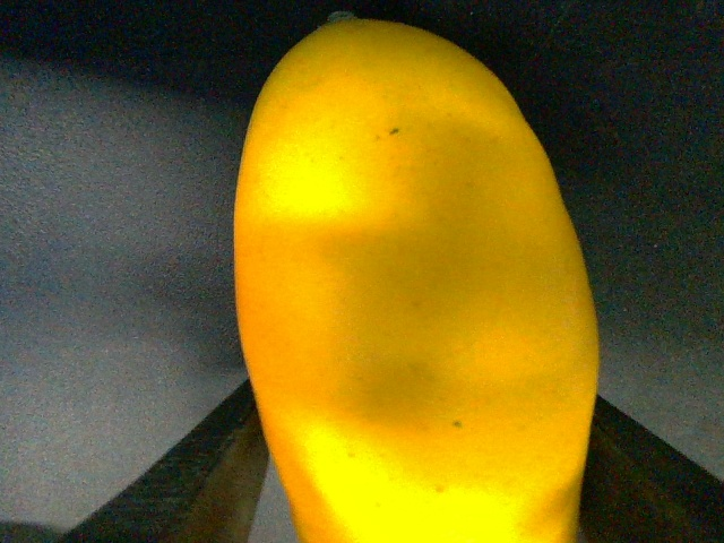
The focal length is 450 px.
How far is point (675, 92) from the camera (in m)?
0.102
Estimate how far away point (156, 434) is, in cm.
11.2
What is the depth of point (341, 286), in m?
0.062
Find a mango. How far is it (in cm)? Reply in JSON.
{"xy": [419, 293], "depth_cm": 6.1}
